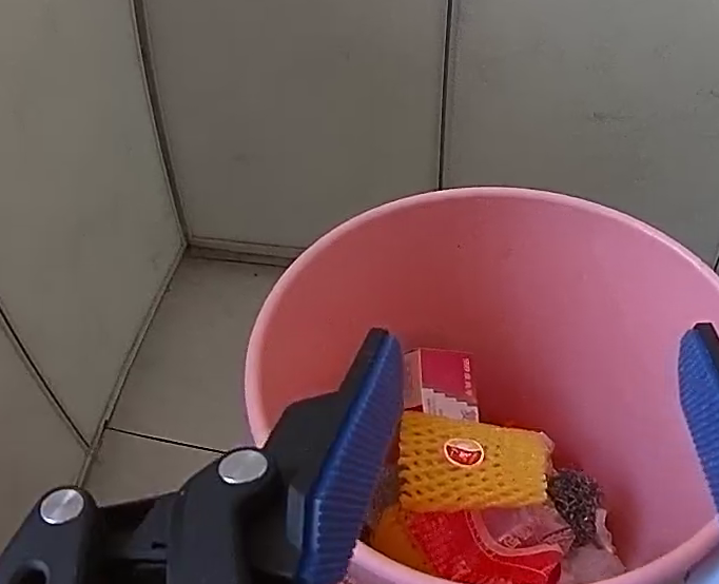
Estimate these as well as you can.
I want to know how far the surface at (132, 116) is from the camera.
around 758 millimeters

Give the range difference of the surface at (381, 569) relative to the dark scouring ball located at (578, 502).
around -155 millimeters

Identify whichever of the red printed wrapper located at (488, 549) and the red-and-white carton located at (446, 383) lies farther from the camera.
the red-and-white carton

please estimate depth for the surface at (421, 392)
around 372 millimeters

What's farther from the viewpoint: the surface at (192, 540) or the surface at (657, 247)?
the surface at (657, 247)

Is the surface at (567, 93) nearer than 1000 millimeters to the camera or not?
yes

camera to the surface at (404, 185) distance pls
around 821 millimeters

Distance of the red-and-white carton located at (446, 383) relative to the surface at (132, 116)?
around 568 millimeters

